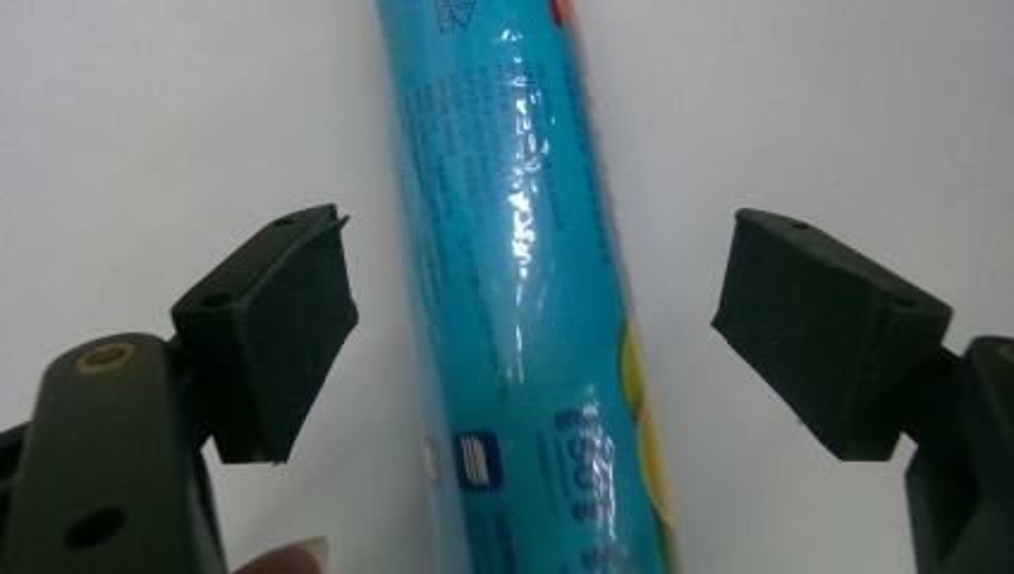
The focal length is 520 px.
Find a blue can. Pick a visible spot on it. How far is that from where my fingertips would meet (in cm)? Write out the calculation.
Where the fingertips would meet: at (530, 264), depth ≈ 10.8 cm
Blue can: at (546, 484), depth ≈ 10.8 cm
Ahead = object depth − fingertip depth = 10.8 − 10.8 = 0.0 cm
Right of the fingertips ≈ 0.3 cm
Down from the fingertips ≈ 4.6 cm
Distance = √(ahead² + right² + down²) = √(0.0² + 0.3² + 4.6²) = 4.6 cm
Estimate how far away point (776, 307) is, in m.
0.09
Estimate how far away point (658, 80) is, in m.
0.19
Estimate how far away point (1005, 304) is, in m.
0.20
